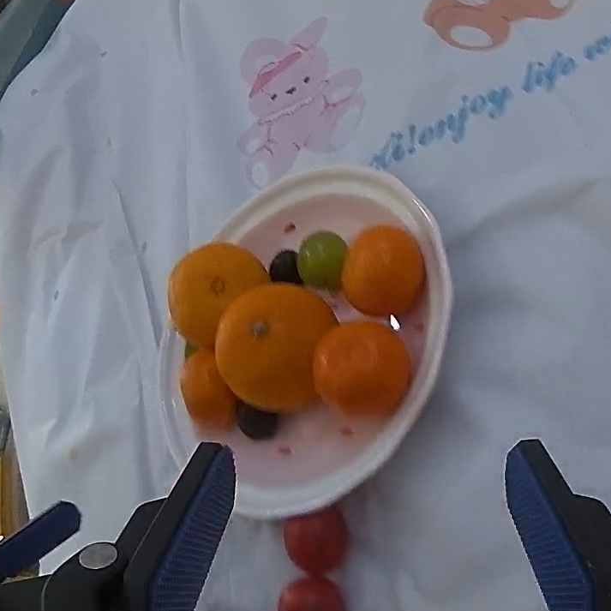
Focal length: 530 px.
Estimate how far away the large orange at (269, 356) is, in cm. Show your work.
Physical size ~ 6.2 cm
Edges: (256, 407), (288, 283)
Size in the image = sqrt((288 - 256)**2 + (407 - 283)**2) = 128 px
Distance = focal length * physical size / size in the image = 530 * 6.2 / 128 = 25.7 cm
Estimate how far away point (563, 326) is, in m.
0.208
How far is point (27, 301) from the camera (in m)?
0.452
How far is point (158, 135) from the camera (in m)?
0.428
